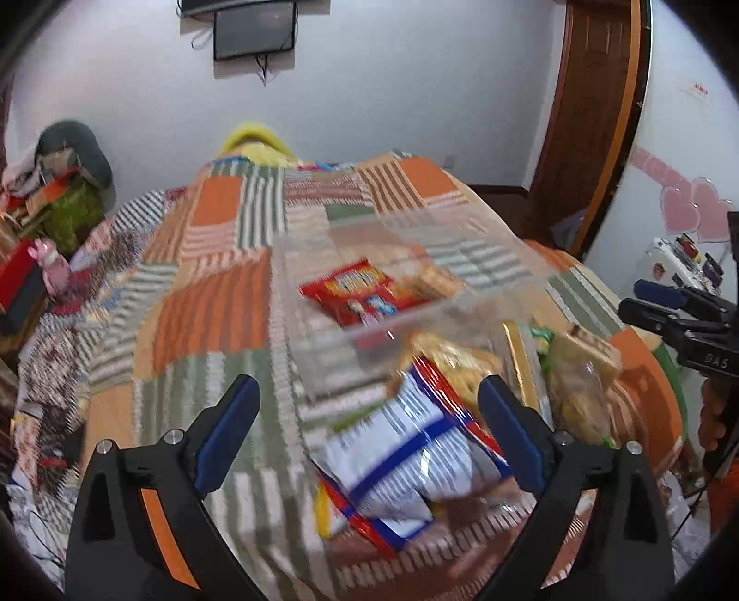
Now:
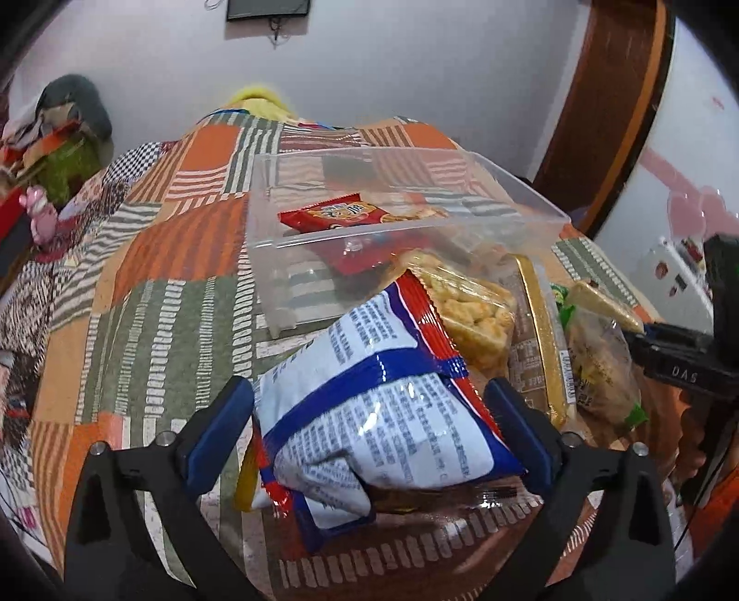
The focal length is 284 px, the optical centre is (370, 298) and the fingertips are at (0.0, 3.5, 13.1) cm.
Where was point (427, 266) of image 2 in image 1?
[432, 347]
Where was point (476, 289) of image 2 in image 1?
[470, 360]
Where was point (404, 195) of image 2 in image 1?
[408, 249]
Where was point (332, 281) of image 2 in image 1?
[352, 348]
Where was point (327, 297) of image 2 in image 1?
[351, 363]
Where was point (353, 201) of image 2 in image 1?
[363, 267]
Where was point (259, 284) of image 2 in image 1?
[294, 353]
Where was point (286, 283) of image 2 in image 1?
[316, 352]
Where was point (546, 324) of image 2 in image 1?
[529, 380]
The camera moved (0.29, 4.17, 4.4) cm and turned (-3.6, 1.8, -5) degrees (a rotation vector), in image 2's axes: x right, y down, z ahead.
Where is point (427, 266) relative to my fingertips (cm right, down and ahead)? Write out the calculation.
Same point in image 1: (432, 347)
Lens distortion: small
Without the rotation = (432, 347) rotated by (3.6, -1.8, 5) degrees = (419, 333)
Disparity in y = 333 − 266 = 67 px
Pixels from centre = 333 − 298 = 35 px
Depth = (focal length × move down − pixels from centre × move ahead) / disparity = (284 × 4.17 − 35 × 4.4) / 67 = (1184.28 − 154) / 67 = 1030.28 / 67 = 15.4 cm
Right of the camera = (x − centre x) × depth / focal length = (427 − 370) × 15.4 / 284 = 3.1 cm
Down from the camera = (y − centre y) × depth / focal length = (266 − 298) × 15.4 / 284 = -1.7 cm
From the fingertips = (right, down, depth) − fingertips = (3.1, -1.7, 15.4) − (0.0, 3.5, 13.1) = (3.1, -5.2, 2.3) cm
Would closing now pinch that exact spot? no
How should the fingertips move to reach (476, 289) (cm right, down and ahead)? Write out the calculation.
Same point in image 1: (470, 360)
Lens distortion: too large to triangulate
Depth ≈ 14.7 cm
Right of the camera ≈ 5.7 cm
Down from the camera ≈ -0.5 cm
From the fingertips = (right, down, depth) − fingertips = (5.7, -0.5, 14.7) − (0.0, 3.5, 13.1) = (5.7, -4.0, 1.6) cm
Would closing now pinch that exact spot? no
